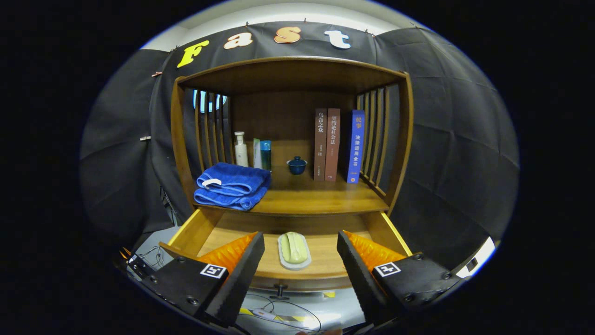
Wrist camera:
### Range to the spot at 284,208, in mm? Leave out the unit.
345

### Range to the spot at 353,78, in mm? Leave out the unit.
308

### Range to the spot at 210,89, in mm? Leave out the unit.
341

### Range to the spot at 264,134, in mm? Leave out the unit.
588

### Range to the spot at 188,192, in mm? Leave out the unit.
312

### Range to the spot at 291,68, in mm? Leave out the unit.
258

